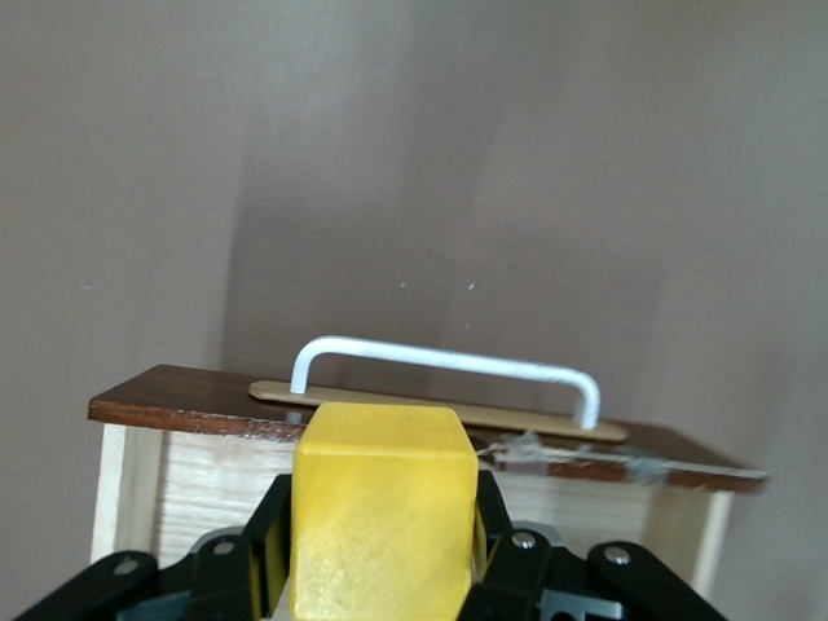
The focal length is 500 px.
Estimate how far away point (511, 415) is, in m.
0.27
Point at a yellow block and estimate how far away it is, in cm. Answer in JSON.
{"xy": [382, 492], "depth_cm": 13.3}
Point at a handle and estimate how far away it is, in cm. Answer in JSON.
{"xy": [446, 356], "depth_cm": 25.8}
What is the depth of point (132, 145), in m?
0.35
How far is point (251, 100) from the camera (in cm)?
35.6
